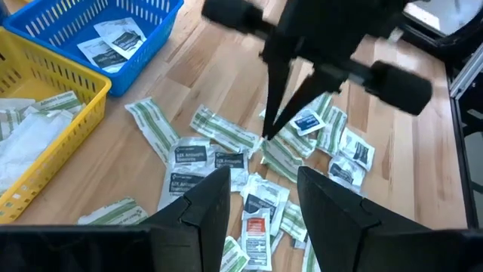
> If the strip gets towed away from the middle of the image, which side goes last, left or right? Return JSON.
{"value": "right"}
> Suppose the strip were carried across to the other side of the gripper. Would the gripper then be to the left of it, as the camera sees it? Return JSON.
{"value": "yes"}
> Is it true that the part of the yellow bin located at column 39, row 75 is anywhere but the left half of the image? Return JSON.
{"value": "no"}
